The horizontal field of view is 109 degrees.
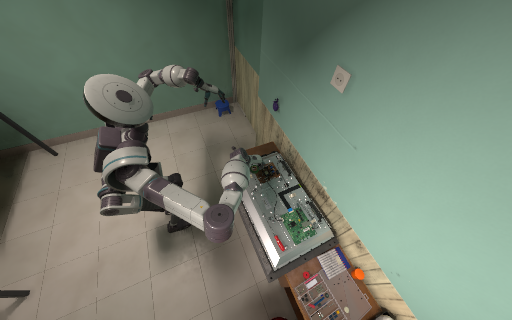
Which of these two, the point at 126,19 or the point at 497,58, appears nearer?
the point at 497,58

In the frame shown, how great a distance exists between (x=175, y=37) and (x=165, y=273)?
2.292 metres

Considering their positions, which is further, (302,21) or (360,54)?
(302,21)

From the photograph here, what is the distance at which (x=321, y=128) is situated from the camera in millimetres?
993

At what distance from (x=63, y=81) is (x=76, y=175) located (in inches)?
38.86

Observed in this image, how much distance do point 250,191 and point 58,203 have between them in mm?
2072

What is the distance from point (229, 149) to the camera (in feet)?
7.701

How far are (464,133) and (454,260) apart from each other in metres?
0.420

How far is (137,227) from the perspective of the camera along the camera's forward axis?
1758 mm

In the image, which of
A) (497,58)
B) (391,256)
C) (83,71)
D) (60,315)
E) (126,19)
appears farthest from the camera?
(83,71)

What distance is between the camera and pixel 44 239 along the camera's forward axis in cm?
166.7

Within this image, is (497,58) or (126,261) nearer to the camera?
(497,58)

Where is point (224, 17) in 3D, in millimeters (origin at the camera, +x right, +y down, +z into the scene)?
(-340, -1540, 1981)

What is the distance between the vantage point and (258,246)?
1114 millimetres

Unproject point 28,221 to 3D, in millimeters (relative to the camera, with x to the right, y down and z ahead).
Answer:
(-2173, 587, 1751)

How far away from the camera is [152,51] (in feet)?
6.401

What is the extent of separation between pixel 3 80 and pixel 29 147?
2.838 feet

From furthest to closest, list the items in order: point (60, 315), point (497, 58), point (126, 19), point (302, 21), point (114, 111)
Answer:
1. point (126, 19)
2. point (60, 315)
3. point (302, 21)
4. point (114, 111)
5. point (497, 58)

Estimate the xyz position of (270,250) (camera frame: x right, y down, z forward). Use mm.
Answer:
(84, 523, 1059)

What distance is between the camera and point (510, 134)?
405 mm

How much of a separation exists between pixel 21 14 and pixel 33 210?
1.717 meters

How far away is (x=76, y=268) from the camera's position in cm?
154.9

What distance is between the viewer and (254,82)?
2.019 m
